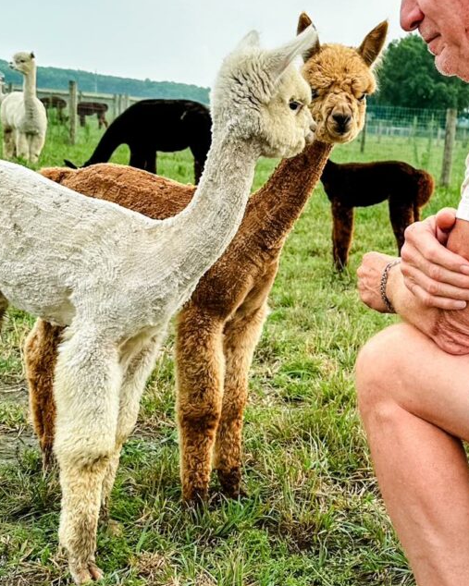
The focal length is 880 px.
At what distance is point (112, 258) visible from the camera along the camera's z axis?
2.64 m

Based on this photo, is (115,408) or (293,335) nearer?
(115,408)

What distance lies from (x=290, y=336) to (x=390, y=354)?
325 centimetres

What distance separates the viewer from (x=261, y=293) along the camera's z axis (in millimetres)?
3178

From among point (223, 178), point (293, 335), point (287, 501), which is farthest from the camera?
point (293, 335)

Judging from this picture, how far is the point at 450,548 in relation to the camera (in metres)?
1.87

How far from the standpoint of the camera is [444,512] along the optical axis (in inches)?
73.0

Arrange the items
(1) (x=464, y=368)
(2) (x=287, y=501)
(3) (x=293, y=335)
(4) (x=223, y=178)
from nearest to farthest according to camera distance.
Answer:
(1) (x=464, y=368)
(4) (x=223, y=178)
(2) (x=287, y=501)
(3) (x=293, y=335)

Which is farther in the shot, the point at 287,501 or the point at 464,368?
the point at 287,501

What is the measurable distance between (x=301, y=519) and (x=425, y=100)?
3916 centimetres

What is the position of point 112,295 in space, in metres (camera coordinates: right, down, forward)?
(-0.36, 0.01, 2.59)

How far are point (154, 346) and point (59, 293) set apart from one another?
1.20 feet

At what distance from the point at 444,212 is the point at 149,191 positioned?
1.72 m

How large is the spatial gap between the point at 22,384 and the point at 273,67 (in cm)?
241

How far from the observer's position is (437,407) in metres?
1.81

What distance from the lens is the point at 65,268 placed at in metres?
2.69

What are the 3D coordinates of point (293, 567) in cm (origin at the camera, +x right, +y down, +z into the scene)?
(19, 87, 276)

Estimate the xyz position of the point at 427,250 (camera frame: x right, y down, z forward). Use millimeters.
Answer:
(385, -83, 1750)

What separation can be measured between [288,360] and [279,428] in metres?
1.05

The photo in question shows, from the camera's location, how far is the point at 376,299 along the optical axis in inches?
82.1

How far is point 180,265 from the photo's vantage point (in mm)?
2556

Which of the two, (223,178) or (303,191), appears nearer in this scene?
(223,178)

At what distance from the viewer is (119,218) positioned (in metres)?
2.74
